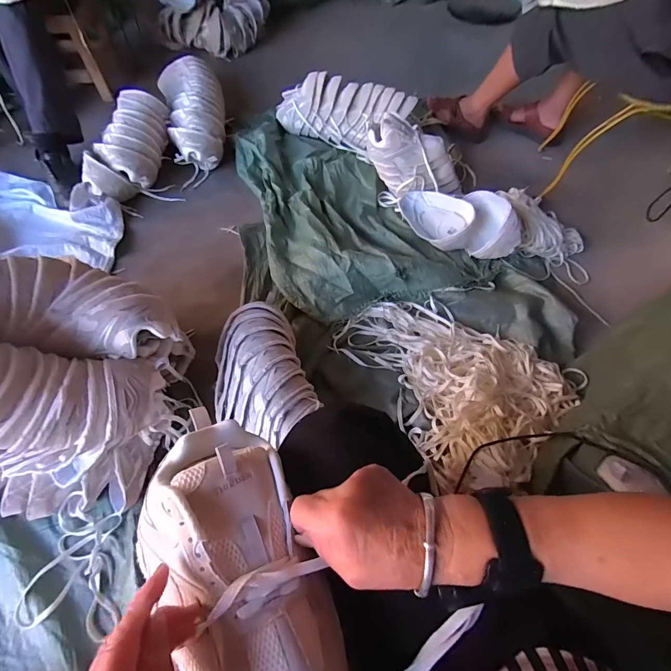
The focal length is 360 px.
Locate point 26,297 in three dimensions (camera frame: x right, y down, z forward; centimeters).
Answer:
(-48.4, -6.0, 56.1)

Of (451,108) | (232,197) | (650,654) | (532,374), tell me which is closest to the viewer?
(650,654)

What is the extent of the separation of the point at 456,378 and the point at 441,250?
1.451ft

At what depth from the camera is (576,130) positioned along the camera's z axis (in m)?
1.220

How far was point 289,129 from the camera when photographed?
50.66 inches

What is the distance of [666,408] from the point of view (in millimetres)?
553

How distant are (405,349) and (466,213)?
471mm

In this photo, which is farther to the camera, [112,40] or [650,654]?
[112,40]

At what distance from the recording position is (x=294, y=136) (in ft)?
4.261

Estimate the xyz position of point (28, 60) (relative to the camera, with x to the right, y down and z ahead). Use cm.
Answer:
(-85.1, -76.3, 99.5)

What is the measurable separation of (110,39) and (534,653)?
7.176 ft

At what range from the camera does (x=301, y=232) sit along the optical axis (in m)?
1.001

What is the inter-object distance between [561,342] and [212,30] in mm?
1864

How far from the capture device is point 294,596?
27.3cm

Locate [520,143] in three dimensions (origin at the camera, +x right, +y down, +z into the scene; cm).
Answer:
(74.9, -77.4, 144.7)

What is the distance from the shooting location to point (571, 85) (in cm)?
119.1

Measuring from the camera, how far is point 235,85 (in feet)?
4.912

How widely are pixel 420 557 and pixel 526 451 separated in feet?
1.762

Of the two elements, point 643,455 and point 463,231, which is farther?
point 463,231

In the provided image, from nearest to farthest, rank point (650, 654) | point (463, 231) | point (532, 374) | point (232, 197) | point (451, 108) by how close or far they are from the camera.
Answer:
point (650, 654), point (532, 374), point (463, 231), point (232, 197), point (451, 108)

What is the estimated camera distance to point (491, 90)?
1188mm

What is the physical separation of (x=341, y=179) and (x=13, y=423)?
103.0 cm
